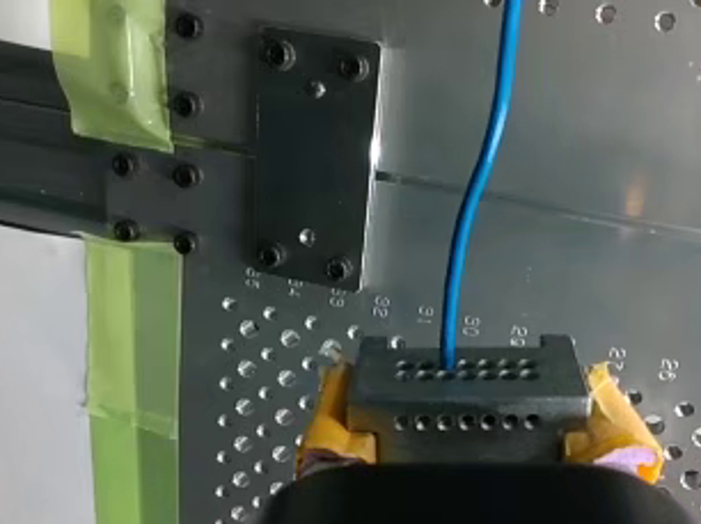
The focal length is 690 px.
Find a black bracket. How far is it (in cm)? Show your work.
Pixel: (317, 72)
Edges: (303, 279), (320, 35)
Size in the image = √((320 − 303)² + (279 − 35)²) = 245 px
True size ≈ 9.7 cm
Distance from the camera = focal length × true size ÷ size in the image = 690 × 9.7 ÷ 245 = 27.3 cm
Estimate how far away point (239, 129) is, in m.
0.285
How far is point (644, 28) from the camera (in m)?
0.238
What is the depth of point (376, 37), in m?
0.260
